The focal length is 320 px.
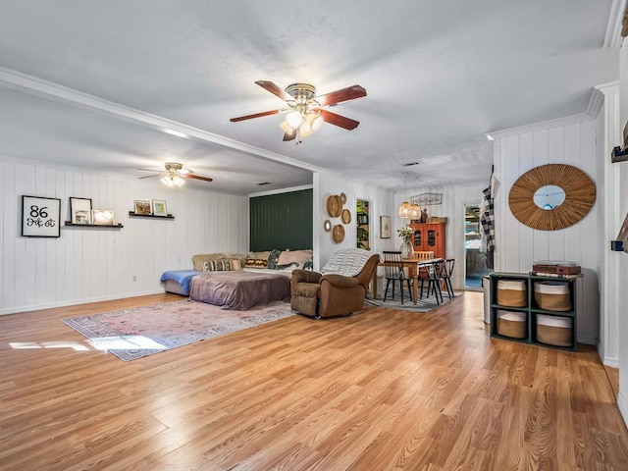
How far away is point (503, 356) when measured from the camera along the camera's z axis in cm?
307

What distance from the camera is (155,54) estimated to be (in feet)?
7.52

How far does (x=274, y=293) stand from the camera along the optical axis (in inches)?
230

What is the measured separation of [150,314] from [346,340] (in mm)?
3147

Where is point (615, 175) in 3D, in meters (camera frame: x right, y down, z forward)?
(2.67, -0.53, 2.84)

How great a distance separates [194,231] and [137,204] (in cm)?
144

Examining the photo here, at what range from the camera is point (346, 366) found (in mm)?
2848

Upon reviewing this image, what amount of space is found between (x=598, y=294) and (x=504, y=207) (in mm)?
1289

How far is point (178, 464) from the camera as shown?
5.21 ft

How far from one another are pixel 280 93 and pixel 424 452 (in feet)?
8.12

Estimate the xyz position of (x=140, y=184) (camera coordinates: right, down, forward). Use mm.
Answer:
(-3677, -1073, 6801)

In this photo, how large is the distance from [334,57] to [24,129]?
3890 millimetres

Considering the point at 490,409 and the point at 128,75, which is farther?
the point at 128,75

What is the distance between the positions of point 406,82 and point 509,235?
2.33m

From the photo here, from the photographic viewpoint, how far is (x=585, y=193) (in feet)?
11.2

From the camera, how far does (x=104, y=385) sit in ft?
8.21

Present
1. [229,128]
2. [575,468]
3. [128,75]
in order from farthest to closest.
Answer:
[229,128]
[128,75]
[575,468]

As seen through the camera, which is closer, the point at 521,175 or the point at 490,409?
the point at 490,409

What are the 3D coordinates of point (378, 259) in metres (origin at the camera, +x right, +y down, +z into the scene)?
(1.05, 0.39, 5.23)

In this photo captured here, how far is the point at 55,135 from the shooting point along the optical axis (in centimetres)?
405

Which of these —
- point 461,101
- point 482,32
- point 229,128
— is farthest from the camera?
point 229,128

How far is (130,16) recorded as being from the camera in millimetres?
1908
